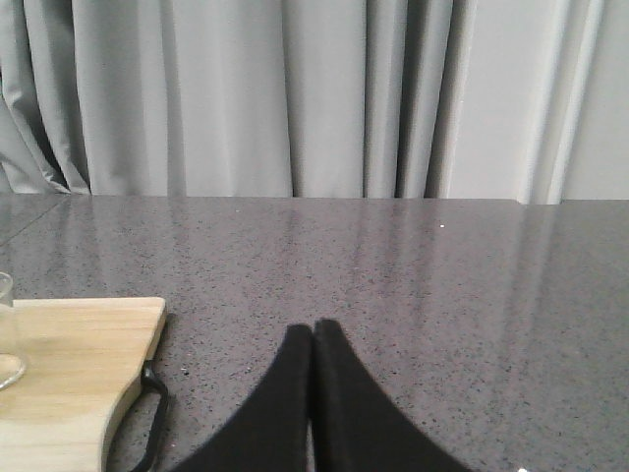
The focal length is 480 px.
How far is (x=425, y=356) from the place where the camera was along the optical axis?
369 mm

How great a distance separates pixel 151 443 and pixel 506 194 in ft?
2.112

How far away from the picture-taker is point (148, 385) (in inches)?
12.46

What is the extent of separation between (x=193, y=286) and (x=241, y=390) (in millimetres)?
158

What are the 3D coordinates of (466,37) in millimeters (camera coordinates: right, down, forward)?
(205, -260, 672)

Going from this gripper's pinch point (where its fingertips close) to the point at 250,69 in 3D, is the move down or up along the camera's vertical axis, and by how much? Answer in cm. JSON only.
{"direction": "up", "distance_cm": 24.5}

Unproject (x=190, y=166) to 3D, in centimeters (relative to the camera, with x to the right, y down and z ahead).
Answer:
(-19.4, -8.9, 73.1)

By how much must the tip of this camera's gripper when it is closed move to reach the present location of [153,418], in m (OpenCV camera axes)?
(-0.099, 0.083, 0.172)

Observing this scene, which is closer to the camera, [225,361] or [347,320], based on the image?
[225,361]

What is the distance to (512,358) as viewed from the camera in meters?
0.370

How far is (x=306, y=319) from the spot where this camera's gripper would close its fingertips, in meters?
0.297

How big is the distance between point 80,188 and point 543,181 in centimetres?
69.1

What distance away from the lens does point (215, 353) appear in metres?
0.362

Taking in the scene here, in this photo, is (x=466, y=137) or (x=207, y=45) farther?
(x=466, y=137)

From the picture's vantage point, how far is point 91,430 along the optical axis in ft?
0.864

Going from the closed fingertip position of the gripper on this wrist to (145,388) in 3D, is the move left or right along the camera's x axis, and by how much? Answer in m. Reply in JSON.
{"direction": "left", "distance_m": 0.115}

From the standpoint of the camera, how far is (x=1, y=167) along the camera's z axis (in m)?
0.697

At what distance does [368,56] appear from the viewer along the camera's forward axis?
26.62 inches

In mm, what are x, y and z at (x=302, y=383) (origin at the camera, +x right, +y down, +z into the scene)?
(-3, 28, 85)

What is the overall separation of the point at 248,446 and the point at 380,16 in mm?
672

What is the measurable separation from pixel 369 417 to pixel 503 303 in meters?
0.411

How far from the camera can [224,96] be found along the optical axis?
0.679m

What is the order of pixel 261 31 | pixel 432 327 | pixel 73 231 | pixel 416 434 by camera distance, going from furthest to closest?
pixel 261 31, pixel 73 231, pixel 432 327, pixel 416 434

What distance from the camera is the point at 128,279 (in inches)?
18.41

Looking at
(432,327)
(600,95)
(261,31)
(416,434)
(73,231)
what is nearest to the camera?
(416,434)

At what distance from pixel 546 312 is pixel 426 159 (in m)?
0.353

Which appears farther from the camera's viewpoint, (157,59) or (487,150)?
(487,150)
